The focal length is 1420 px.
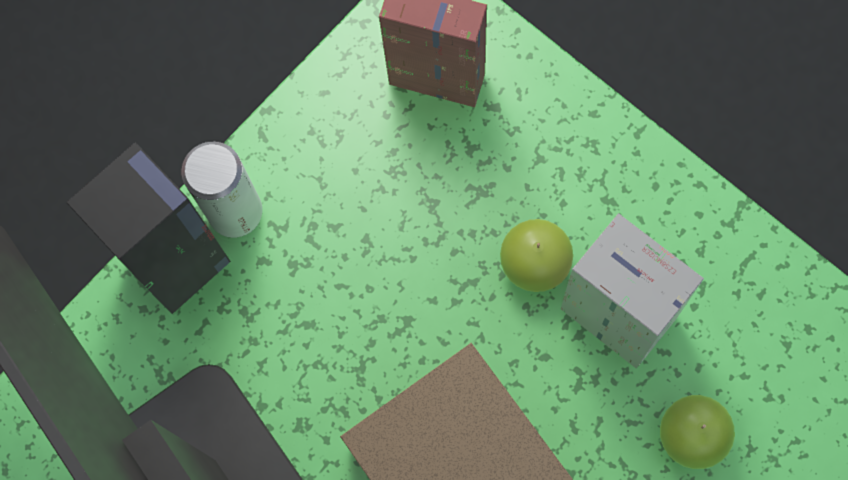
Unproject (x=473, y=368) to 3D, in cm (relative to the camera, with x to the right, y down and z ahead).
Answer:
(4.3, 11.0, 121.7)

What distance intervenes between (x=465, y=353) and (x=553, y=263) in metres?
0.125

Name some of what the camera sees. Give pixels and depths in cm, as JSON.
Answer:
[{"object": "box", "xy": [150, 227], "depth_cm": 113.7}]

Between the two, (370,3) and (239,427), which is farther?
(370,3)

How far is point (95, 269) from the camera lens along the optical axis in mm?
2307

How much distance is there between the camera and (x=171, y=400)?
1.303 meters

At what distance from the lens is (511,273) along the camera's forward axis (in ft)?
4.230

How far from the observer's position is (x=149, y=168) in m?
1.150

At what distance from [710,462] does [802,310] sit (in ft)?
0.593

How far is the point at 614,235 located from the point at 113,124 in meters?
1.385

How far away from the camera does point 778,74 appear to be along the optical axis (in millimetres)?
2357

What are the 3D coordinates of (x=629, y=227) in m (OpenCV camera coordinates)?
(0.171, -0.010, 1.180)

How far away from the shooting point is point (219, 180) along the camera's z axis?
122.6cm

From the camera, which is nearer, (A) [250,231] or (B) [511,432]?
(B) [511,432]

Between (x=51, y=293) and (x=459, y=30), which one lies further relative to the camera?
(x=51, y=293)

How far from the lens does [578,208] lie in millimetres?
1349

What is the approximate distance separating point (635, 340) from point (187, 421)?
41.4 centimetres

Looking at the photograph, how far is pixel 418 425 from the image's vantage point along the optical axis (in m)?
1.206
